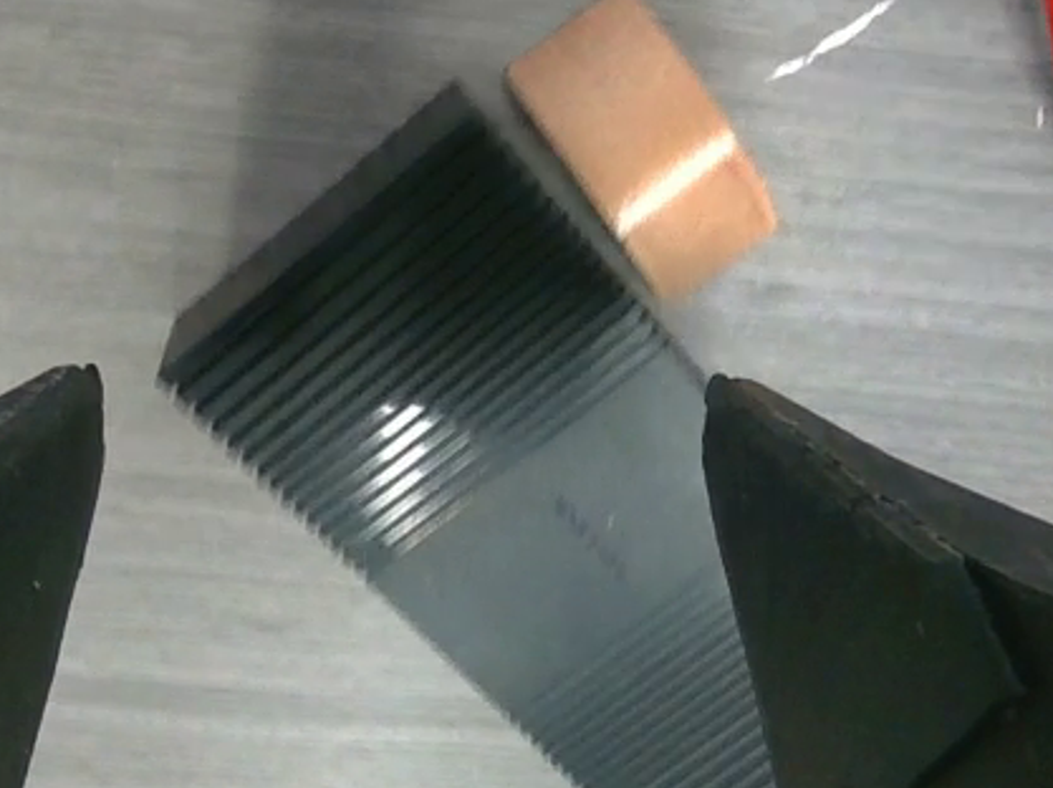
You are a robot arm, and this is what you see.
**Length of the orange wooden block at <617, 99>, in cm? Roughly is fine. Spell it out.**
five centimetres

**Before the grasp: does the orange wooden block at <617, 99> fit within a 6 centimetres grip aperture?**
yes

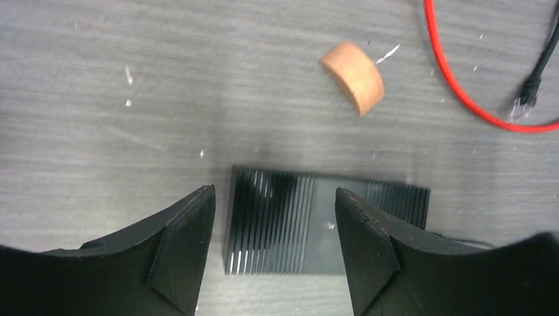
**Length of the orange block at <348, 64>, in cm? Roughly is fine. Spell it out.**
five centimetres

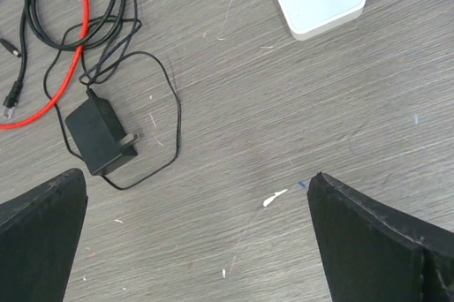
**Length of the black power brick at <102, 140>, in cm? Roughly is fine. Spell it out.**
eight centimetres

